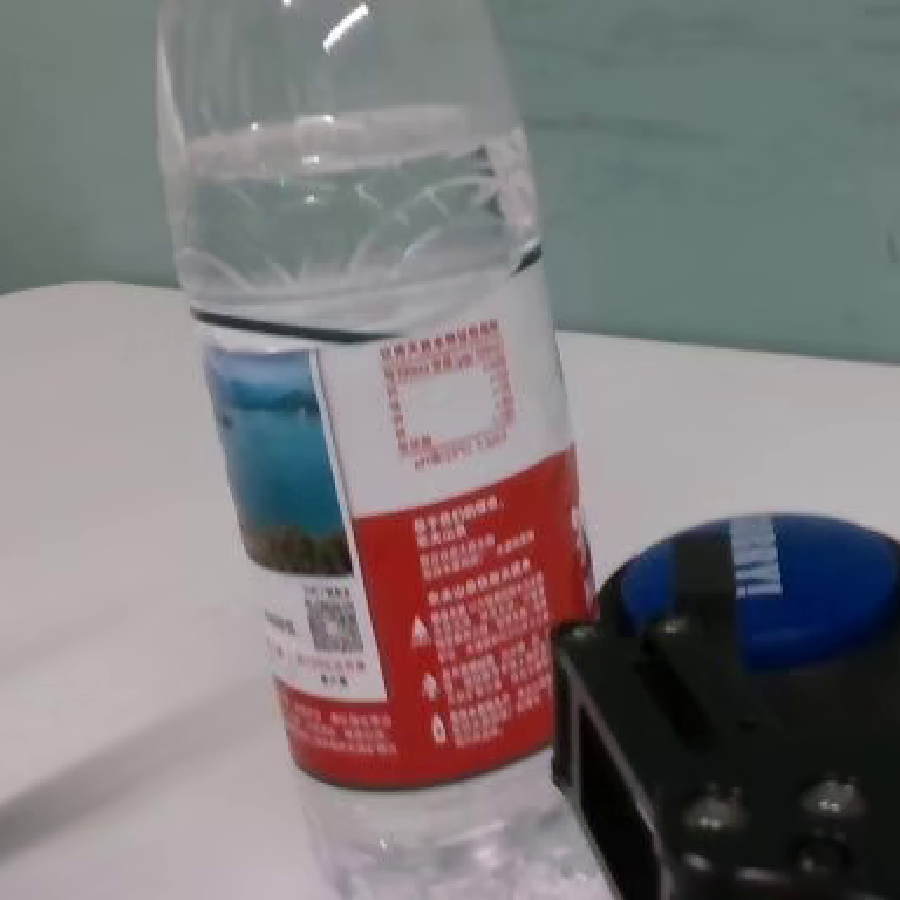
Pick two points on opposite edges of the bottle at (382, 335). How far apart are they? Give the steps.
Real span ~ 5.9 cm
Edge pixels: (205, 363), (546, 311)
Apparent span = sqrt((546 - 205)**2 + (363 - 311)**2) = 345 px
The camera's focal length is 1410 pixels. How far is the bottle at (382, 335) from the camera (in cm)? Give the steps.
Depth = focal length * real span / apparent span = 1410 * 5.9 / 345 = 24.1 cm
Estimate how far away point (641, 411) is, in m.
0.554
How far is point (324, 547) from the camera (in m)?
0.244
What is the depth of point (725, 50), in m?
0.574
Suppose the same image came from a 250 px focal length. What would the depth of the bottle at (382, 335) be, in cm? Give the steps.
Depth = focal length * real span / apparent span = 250 * 5.9 / 345 = 4.3 cm
